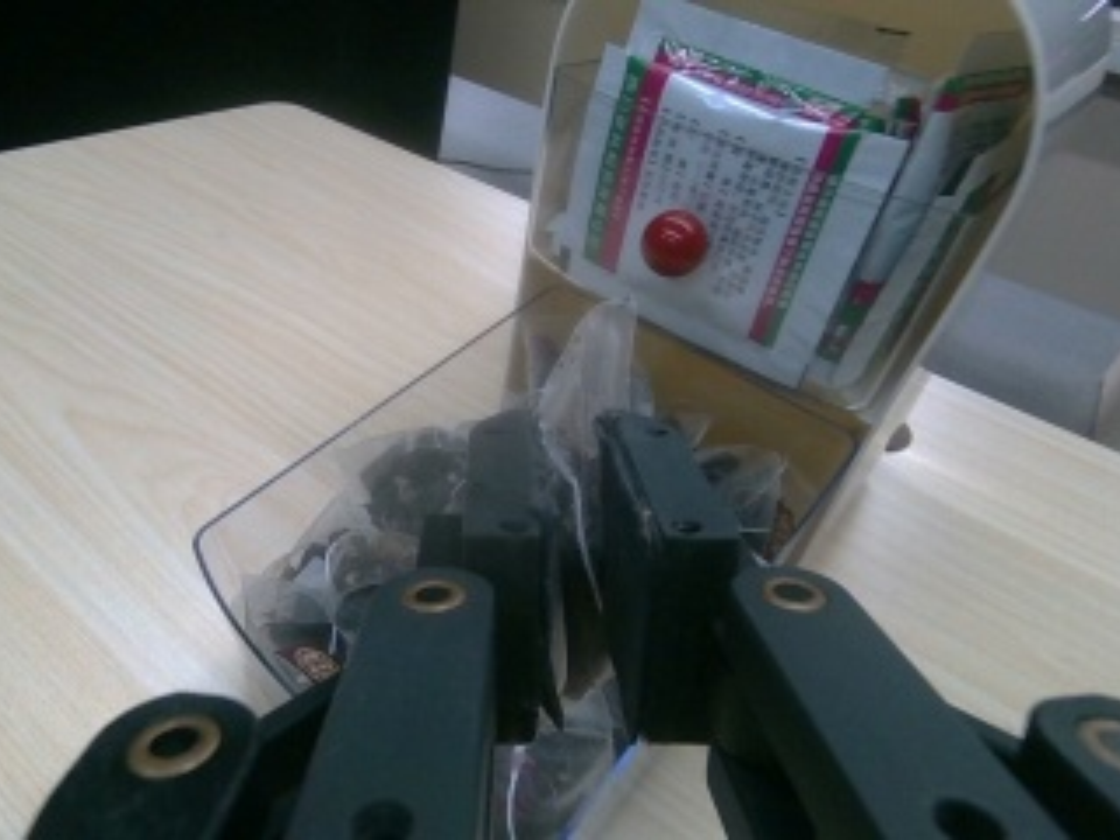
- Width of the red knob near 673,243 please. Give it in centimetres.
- Roughly 1.7 cm.
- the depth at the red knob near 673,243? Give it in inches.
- Roughly 7.7 in.
